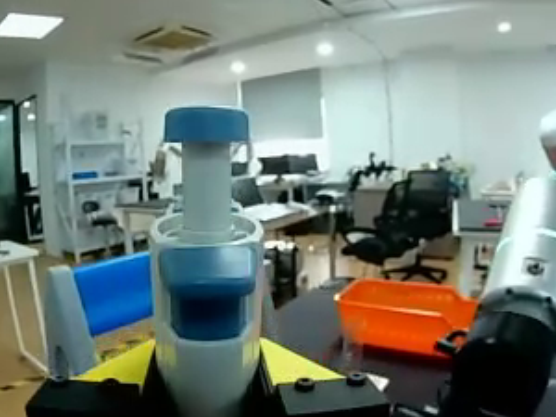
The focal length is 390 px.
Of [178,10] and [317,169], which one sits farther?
[317,169]

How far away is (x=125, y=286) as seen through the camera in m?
0.371

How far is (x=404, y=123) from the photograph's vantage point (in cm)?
517.1

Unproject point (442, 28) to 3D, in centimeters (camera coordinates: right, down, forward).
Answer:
(196.3, -199.5, 391.3)

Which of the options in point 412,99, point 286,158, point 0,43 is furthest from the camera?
point 286,158

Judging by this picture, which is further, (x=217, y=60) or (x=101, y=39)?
(x=217, y=60)

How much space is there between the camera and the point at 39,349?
6.755ft

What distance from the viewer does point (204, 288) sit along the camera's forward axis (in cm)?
7.2

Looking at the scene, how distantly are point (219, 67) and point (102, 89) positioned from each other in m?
1.723

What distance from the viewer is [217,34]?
13.828ft

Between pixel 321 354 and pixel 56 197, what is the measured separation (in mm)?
4638

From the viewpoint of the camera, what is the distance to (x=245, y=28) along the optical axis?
13.564 feet

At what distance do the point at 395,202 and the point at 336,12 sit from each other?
2064 mm

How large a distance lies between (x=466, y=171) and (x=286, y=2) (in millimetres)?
2649

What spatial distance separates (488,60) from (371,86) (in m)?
1.774

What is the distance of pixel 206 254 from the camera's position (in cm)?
7.6

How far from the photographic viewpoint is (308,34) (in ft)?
13.581

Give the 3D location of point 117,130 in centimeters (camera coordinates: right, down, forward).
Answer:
(-211.4, -104.6, 487.1)

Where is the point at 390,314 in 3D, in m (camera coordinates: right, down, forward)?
(0.211, 0.192, 0.689)

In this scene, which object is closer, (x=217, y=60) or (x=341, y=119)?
(x=217, y=60)

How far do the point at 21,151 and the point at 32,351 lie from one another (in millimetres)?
4186

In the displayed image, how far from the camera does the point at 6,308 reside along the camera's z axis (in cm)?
261.0

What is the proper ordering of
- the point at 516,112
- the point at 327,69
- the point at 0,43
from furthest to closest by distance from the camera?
the point at 327,69, the point at 516,112, the point at 0,43
